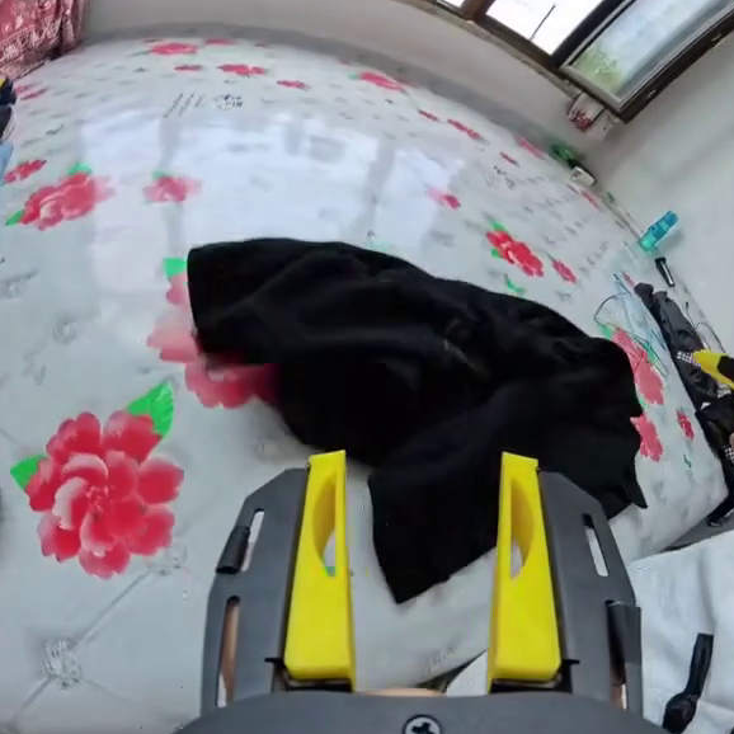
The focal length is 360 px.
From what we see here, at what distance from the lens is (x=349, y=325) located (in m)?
0.284

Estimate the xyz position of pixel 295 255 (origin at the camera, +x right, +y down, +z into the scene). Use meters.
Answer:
(-0.062, -0.095, 0.304)

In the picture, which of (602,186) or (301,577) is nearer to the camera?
(301,577)

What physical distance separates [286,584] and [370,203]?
54.3 cm

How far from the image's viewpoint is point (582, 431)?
15.14 inches

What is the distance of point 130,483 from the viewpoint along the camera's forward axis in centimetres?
22.0

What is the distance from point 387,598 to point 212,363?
0.233 meters

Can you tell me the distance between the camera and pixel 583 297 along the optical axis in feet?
2.143

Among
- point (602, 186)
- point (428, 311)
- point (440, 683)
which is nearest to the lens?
point (440, 683)

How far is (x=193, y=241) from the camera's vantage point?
0.369 m

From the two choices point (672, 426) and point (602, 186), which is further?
point (602, 186)

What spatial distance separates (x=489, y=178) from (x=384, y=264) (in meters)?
0.699

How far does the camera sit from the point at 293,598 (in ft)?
0.217

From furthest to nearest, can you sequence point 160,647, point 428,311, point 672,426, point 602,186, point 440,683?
point 602,186 > point 672,426 > point 428,311 > point 440,683 > point 160,647

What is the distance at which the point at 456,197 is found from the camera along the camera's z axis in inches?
26.21

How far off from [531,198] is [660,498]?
2.733 ft

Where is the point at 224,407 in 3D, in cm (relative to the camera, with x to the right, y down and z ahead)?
(-11.3, 2.7, 27.4)

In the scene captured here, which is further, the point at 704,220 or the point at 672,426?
the point at 704,220

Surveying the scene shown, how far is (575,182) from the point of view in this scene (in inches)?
55.86

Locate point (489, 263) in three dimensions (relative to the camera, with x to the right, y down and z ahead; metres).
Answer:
(0.191, -0.175, 0.556)

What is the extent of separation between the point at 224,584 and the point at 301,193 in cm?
51.2

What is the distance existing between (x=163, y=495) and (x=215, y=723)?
0.729 feet

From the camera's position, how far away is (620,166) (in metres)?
1.492
